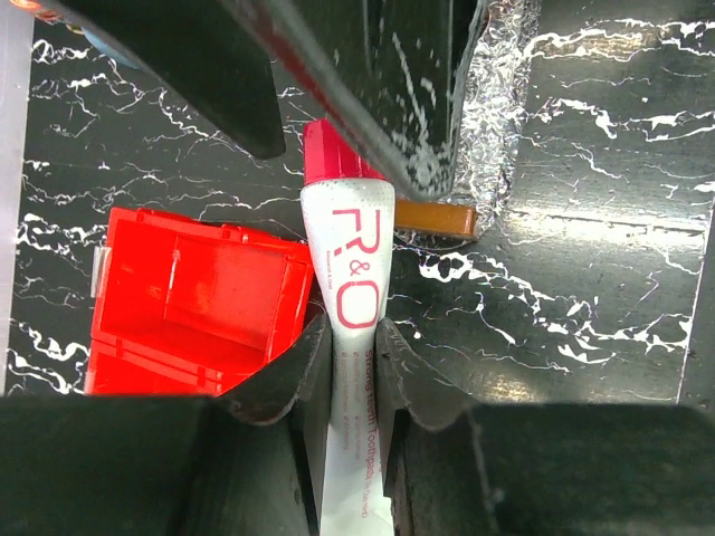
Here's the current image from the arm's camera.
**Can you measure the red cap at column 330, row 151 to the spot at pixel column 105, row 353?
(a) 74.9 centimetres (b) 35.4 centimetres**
(b)

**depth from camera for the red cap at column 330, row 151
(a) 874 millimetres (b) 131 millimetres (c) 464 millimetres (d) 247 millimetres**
(b)

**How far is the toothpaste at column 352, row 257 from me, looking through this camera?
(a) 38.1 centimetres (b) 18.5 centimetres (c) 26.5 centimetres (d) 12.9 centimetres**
(d)

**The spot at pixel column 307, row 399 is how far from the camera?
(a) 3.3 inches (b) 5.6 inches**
(a)

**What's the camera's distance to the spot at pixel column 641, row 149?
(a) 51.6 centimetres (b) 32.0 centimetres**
(b)

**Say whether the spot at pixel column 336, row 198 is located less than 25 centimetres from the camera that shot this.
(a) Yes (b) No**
(a)

